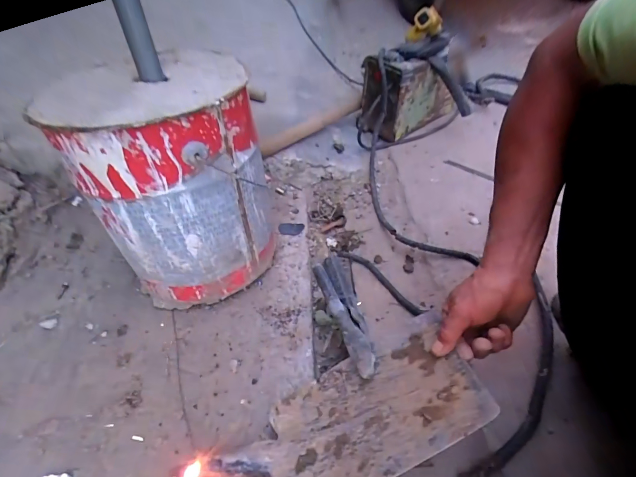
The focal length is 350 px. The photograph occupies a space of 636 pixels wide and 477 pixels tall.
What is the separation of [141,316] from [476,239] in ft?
2.172

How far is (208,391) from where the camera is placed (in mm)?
537

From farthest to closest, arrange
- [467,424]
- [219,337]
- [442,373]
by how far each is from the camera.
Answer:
[219,337], [442,373], [467,424]

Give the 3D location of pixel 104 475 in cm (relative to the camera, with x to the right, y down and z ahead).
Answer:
(-28.7, 31.9, 47.0)

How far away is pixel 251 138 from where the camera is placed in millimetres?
526

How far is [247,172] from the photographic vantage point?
0.527m

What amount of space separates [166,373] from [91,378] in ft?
0.402

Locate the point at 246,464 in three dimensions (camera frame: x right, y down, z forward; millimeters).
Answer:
(-88, 280, 432)

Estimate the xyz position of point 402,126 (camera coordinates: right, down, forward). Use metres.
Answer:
(0.230, -0.305, 0.952)

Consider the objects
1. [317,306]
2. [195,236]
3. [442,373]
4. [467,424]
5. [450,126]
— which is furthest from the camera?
[450,126]

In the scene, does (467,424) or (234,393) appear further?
(234,393)

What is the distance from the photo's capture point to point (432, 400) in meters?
0.386

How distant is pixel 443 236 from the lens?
72.4cm

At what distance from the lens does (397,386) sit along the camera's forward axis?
437 millimetres

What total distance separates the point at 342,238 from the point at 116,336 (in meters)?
0.467

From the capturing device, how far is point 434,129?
1.011 meters

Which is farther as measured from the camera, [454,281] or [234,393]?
[454,281]

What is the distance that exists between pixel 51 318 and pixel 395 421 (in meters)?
0.626

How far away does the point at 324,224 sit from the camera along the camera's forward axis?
2.602ft

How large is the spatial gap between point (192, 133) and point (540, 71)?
1.302ft

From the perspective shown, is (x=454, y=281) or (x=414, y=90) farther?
(x=414, y=90)

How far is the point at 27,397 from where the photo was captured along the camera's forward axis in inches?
21.49

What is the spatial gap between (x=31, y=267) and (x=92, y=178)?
428mm
